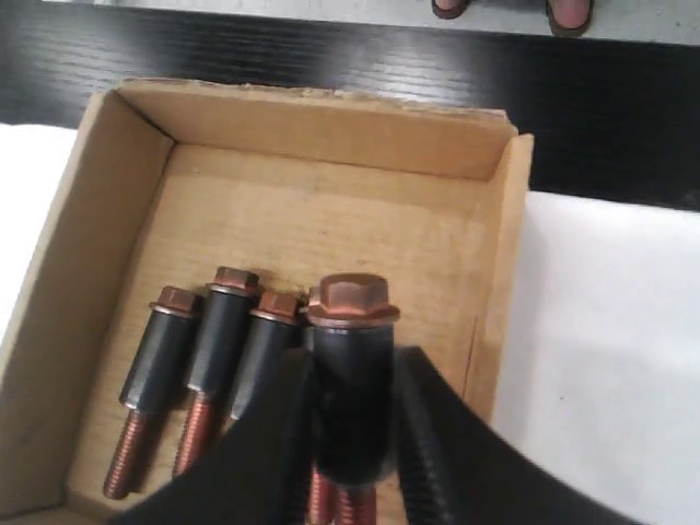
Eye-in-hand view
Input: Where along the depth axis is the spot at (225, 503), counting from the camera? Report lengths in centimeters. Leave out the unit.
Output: 6.4
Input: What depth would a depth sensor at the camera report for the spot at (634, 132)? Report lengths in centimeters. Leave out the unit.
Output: 19.0
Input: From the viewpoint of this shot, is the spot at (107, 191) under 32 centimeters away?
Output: yes
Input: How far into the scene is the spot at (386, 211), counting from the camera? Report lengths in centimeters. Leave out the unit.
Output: 20.0
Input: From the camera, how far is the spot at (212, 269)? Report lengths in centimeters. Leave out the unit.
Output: 21.1
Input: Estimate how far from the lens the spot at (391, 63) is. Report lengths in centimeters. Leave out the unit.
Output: 22.1
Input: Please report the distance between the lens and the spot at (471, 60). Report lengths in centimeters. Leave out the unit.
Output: 21.3
